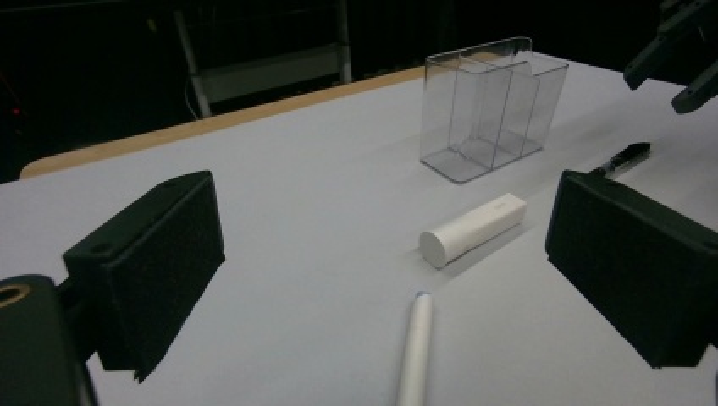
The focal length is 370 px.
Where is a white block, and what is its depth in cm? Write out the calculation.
Location: (473, 229)
Endpoints: (465, 213), (481, 243)
Span in pixels = √((481 − 465)² + (243 − 213)²) = 34 px
Physical span ≈ 2.5 cm
Depth = focal length × physical span / span in pixels = 370 × 2.5 / 34 = 27.2 cm
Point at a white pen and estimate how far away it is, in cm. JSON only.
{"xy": [415, 356], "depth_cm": 19.3}
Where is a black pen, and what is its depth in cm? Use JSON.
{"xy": [622, 158], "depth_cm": 35.0}
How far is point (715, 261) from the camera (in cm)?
6.1
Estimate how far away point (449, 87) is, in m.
0.31
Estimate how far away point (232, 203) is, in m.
0.33
